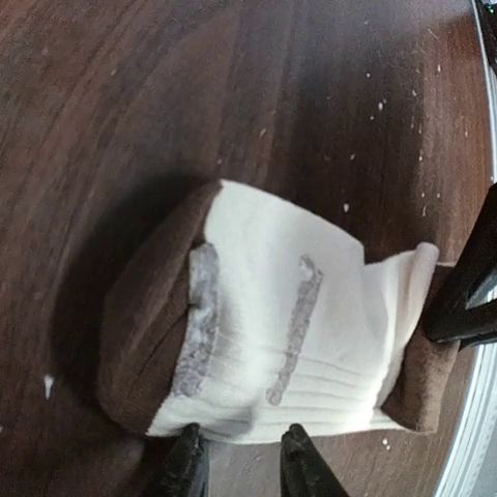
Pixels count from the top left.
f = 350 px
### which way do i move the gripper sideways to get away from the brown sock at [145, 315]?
right

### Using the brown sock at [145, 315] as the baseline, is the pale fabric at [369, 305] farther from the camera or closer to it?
farther

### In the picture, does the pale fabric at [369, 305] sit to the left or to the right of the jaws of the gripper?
right

